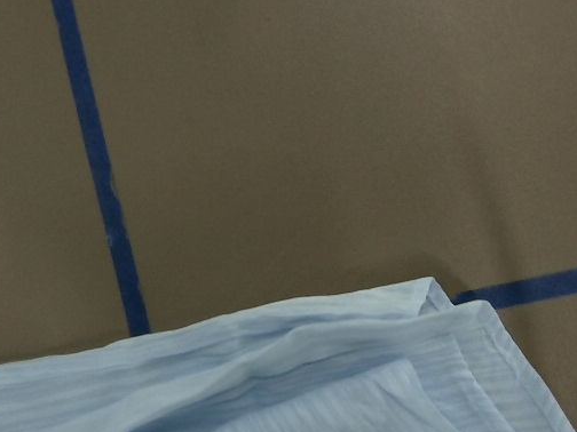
Question: How far is the flat cloth at <253, 400> from where the picture was taken, in cm? Round it. Write numbers in words.
Answer: Twenty-two centimetres

Question: Camera distance of pixel <374, 145>, in cm? Round it. Write numbers in words.
Answer: Twenty-two centimetres

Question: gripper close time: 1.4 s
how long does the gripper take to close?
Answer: 1.4 s

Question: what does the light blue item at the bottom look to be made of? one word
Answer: Fabric

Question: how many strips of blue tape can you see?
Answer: two strips

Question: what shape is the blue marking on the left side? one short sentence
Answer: It's a long, narrow, straight strip.

Question: What's the distance from my viewpoint to pixel <22, 15>, in cm? Round it. Write numbers in words.
Answer: Twenty-four centimetres

